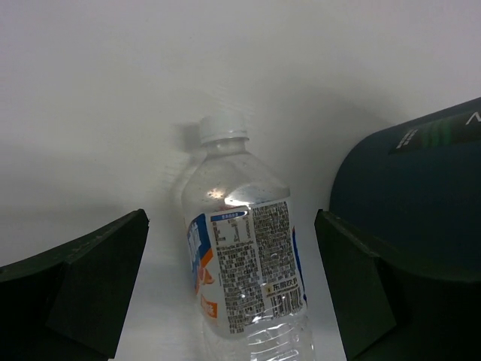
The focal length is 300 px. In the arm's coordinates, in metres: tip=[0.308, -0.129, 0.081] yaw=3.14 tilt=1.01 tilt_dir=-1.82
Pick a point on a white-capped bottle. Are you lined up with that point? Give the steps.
White-capped bottle: pixel (236, 203)
Where the gripper would land, going straight down: (223, 217)
Error right in the picture ≈ 0.008 m
Error up in the picture ≈ 0.007 m
Picture right, in the arm's axes = (cos(yaw), sin(yaw)) = (cos(3.14), sin(3.14)) = (-1.000, 0.002)
Picture up, in the arm's axes = (-sin(yaw), cos(yaw)) = (-0.002, -1.000)
Move = error right · picture right + error up · picture up = 0.008 · (-1.000, 0.002) + 0.007 · (-0.002, -1.000) = (-0.008, -0.007) m
New position = tip + move = (0.308, -0.129) + (-0.008, -0.007) = (0.300, -0.136) m
Length of the move = √((-0.008)² + (-0.007)²) = 0.011 m
Lined up (within 0.02 m)? 0.011 < 0.02, so yes
